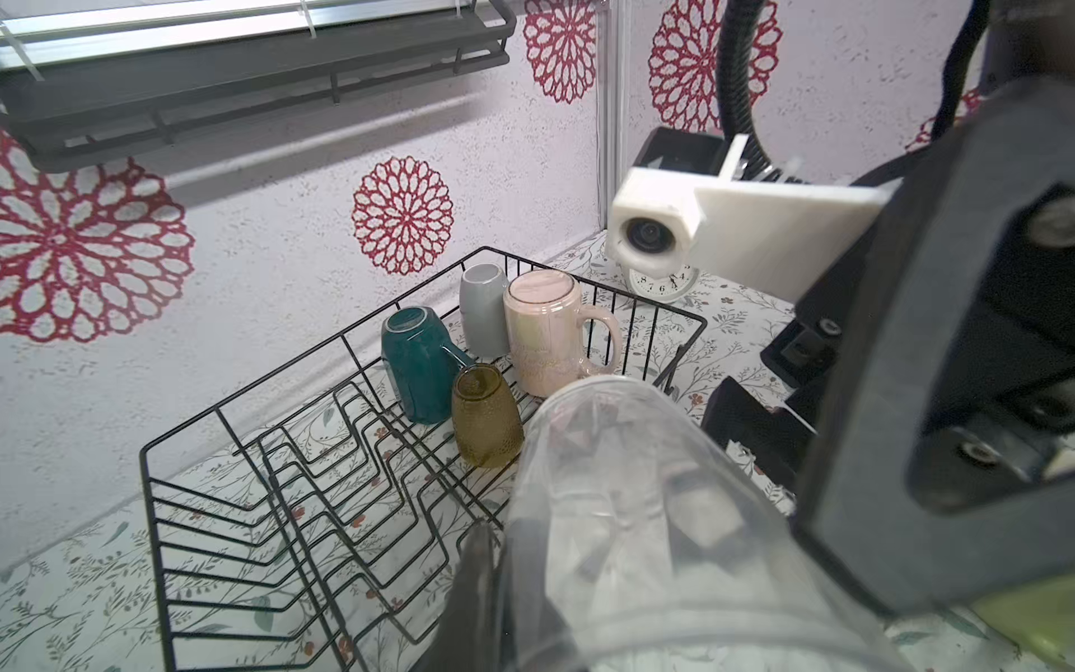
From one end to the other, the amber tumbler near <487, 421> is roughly 0.100 m.
